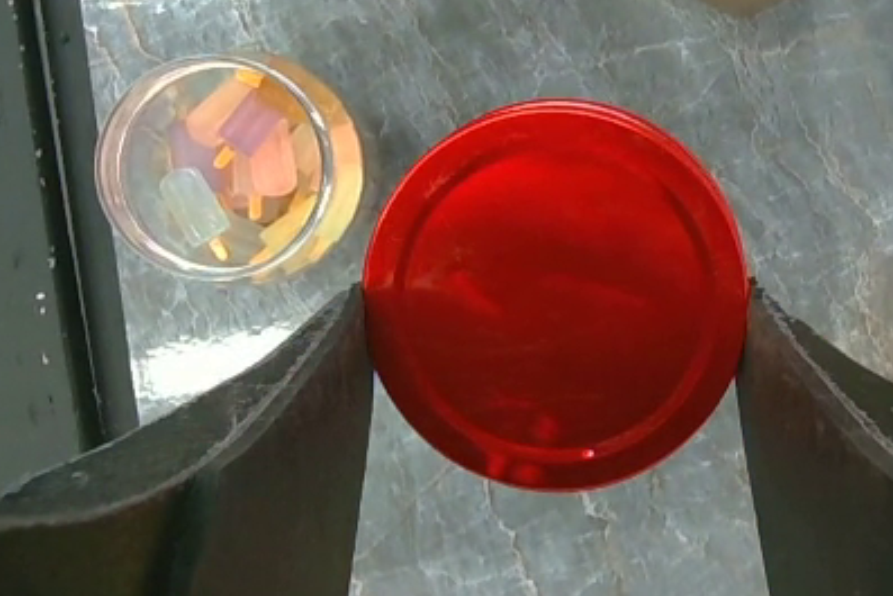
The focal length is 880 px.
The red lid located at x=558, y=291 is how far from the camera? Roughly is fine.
14 cm
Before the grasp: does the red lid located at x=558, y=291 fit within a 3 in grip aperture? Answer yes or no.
Yes
